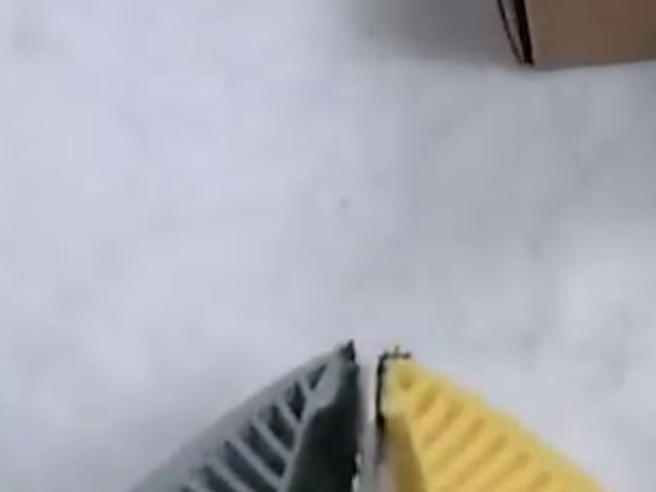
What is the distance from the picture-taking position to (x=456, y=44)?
0.202 m

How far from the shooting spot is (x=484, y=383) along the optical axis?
172mm

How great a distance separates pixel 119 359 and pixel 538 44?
0.100 metres

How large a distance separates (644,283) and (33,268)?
12.2 centimetres

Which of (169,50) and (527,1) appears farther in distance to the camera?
(169,50)

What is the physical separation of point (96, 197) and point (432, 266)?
0.075 meters

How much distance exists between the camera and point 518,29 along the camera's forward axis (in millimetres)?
176

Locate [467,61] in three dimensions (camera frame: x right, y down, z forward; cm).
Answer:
(2.9, -3.8, 19.9)

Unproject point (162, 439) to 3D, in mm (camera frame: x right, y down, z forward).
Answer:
(-30, 35, 184)

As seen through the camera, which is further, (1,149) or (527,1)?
(1,149)

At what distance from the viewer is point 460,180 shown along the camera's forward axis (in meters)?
0.189

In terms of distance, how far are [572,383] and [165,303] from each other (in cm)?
8.1

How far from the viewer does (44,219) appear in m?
0.212

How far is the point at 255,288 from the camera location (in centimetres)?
19.2

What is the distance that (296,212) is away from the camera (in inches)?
7.71

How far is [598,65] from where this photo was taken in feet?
0.619

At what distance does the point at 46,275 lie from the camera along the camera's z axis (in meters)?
0.206

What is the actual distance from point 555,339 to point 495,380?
0.013 meters

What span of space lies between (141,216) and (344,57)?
0.177 feet

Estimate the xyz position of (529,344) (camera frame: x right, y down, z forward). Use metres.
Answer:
(0.036, 0.018, 0.172)
